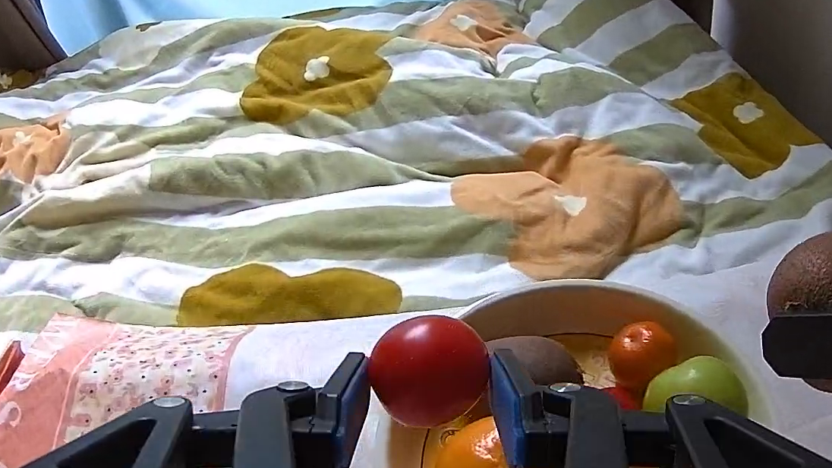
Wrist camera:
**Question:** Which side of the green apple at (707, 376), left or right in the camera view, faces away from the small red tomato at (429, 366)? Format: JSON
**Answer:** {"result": "right"}

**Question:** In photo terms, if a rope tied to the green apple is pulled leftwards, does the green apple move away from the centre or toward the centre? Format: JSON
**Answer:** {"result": "toward the centre"}

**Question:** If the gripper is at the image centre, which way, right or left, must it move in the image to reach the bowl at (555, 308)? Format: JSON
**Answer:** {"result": "right"}

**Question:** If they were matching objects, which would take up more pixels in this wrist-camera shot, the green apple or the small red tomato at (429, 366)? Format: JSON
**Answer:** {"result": "the small red tomato"}

